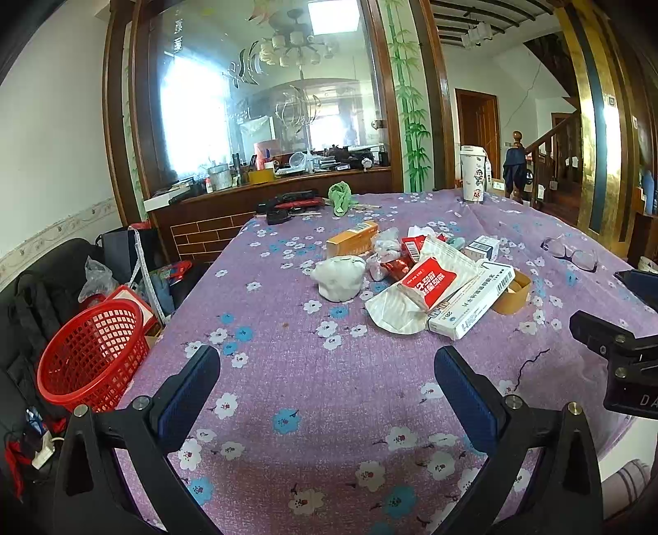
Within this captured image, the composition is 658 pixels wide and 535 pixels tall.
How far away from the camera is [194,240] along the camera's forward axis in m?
1.116

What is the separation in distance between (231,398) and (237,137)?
1.220m

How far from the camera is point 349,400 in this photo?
0.185m

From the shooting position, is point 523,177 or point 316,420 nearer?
point 316,420

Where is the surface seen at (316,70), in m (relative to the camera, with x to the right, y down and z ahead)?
(-0.053, -0.945, 0.892)

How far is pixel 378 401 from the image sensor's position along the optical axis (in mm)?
181

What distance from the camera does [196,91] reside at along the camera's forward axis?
0.948 m

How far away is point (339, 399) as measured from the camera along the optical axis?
18.8 centimetres

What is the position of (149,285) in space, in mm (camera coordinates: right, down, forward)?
(-706, 45, 820)

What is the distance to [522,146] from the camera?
2067 millimetres

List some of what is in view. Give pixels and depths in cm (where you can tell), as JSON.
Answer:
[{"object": "glass partition", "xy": [263, 115]}, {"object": "purple tablecloth", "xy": [329, 371], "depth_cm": 21.7}]

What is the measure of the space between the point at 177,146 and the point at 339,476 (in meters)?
1.555

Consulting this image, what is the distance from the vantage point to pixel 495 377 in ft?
0.564

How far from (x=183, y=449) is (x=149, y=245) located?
1.225 m

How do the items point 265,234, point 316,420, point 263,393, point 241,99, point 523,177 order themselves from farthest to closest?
point 523,177, point 241,99, point 265,234, point 263,393, point 316,420

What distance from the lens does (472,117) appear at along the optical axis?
11.820 ft

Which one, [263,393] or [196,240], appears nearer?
[263,393]

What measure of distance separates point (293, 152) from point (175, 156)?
0.711 meters
